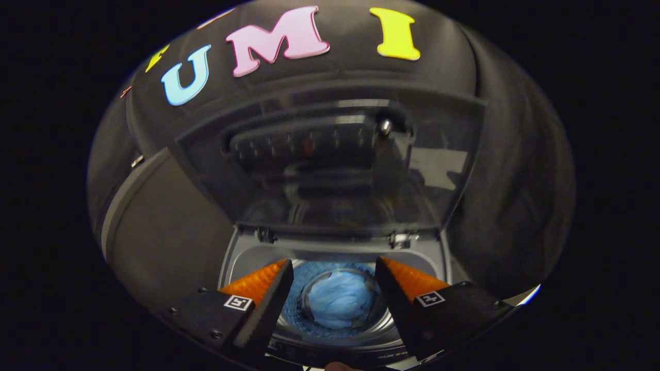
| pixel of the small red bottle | Not visible |
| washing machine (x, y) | (242, 257) |
